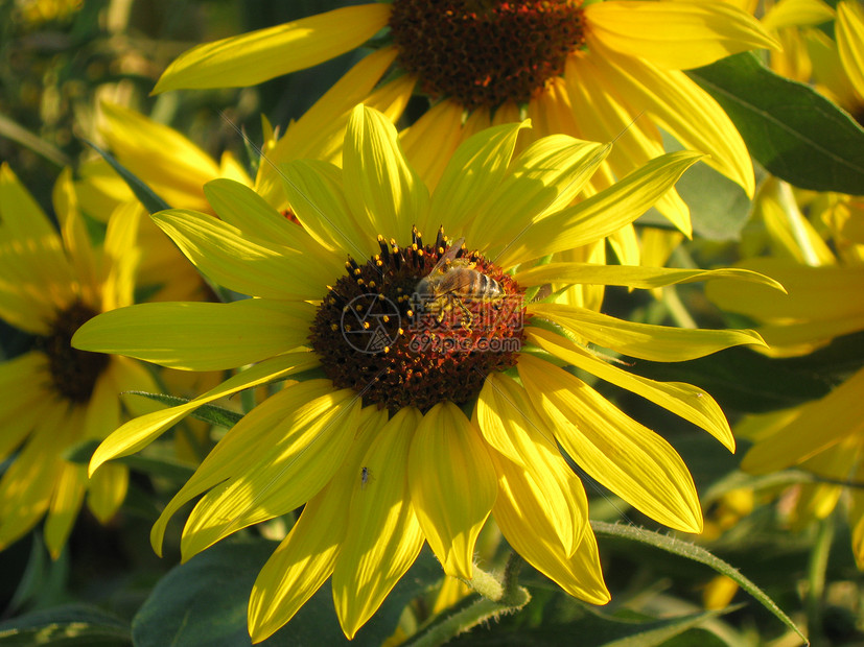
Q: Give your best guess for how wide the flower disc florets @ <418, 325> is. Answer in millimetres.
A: 33 millimetres
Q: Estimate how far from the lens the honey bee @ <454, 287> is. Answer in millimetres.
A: 199 millimetres
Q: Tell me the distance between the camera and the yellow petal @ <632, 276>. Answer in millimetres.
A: 185 millimetres
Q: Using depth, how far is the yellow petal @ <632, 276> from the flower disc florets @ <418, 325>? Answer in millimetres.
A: 35 millimetres
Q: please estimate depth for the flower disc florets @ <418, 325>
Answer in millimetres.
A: 201 millimetres
